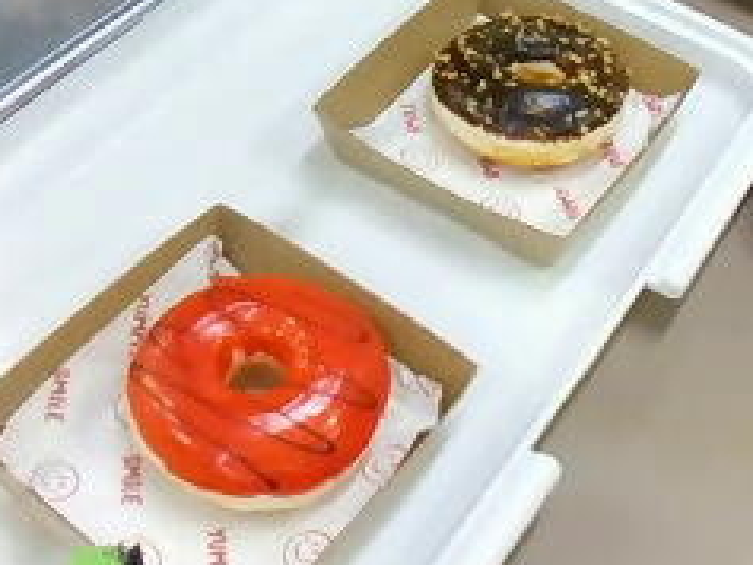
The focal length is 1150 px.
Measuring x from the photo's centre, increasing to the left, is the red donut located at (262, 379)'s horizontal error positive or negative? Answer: positive
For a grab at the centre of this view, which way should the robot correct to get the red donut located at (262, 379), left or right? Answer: left
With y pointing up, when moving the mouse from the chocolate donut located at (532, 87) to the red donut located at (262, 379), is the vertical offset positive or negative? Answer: negative
